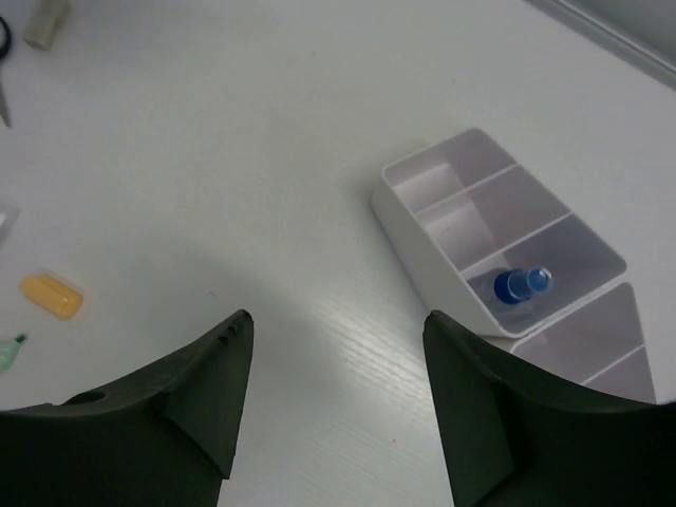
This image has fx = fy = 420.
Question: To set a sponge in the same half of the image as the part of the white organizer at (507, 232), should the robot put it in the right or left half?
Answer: right

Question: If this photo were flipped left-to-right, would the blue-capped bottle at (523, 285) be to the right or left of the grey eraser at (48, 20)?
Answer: left

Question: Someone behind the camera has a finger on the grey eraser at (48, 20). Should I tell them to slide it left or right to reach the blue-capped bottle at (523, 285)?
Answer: right

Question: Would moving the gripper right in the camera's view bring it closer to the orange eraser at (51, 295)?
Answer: no

